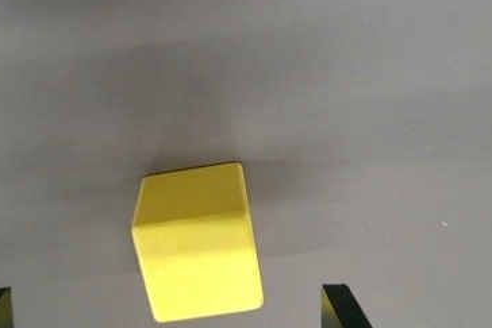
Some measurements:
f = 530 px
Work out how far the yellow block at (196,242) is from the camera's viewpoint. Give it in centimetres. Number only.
21.8

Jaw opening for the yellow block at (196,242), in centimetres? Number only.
5.0

